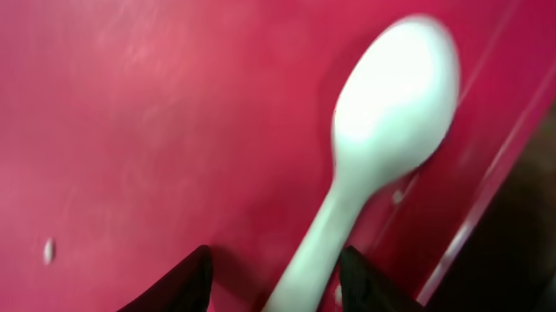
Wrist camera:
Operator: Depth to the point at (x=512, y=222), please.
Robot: I'd say 0.099 meters.
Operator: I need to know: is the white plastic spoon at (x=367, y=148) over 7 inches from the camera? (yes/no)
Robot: No.
